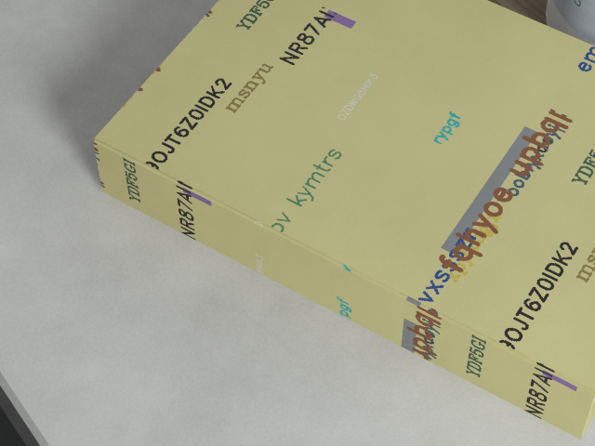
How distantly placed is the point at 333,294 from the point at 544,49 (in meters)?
0.112

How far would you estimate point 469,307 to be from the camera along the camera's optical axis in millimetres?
445

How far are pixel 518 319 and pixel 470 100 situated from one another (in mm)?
84

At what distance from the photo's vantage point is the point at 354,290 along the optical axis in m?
0.460

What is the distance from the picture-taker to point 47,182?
507 millimetres

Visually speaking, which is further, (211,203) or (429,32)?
(429,32)

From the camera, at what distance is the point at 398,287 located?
17.67 inches

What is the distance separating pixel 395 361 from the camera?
18.34 inches

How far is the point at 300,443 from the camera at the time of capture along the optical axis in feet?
1.475

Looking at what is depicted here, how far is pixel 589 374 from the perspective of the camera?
431 mm

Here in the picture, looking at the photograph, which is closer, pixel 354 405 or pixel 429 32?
pixel 354 405

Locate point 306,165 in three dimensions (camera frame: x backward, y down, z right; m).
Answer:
(-0.476, -0.018, 0.003)

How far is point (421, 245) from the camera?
458mm

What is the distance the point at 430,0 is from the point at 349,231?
101 millimetres

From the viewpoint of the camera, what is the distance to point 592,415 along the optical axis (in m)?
0.453

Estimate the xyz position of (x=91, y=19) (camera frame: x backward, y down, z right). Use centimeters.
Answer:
(-55.1, -7.4, -7.5)

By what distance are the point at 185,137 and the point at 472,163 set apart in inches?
3.59

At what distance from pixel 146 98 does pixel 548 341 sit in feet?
0.500

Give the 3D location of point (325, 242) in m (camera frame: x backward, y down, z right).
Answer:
(-0.459, 0.006, 0.009)

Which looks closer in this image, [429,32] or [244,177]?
[244,177]
